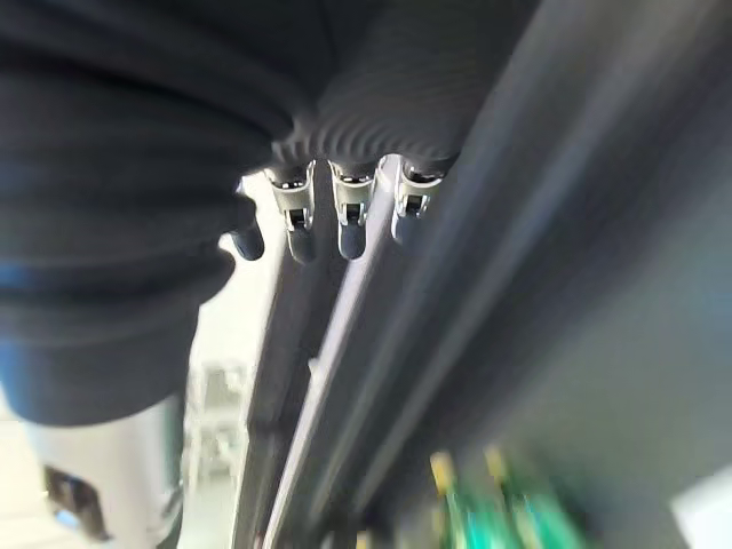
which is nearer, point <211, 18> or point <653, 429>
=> point <211, 18>
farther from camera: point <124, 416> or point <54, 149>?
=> point <124, 416>
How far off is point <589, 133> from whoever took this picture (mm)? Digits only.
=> 193
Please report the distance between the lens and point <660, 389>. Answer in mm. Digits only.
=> 194
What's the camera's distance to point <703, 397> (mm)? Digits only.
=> 178
